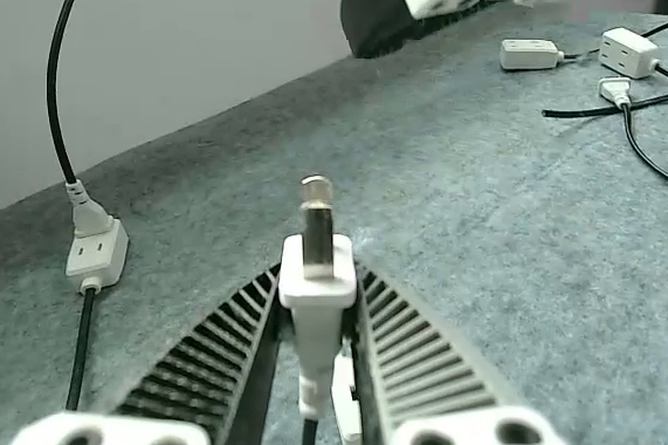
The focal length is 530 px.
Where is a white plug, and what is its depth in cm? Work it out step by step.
Position in the image: (629, 54)
Opposite edges: (601, 41), (655, 65)
Size in pixels = √((655 - 601)² + (65 - 41)²) = 59 px
True size ≈ 5.1 cm
Depth = focal length · true size / size in pixels = 530 · 5.1 / 59 = 45.8 cm
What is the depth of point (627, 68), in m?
0.464
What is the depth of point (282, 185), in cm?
40.3
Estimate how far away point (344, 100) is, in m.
0.515
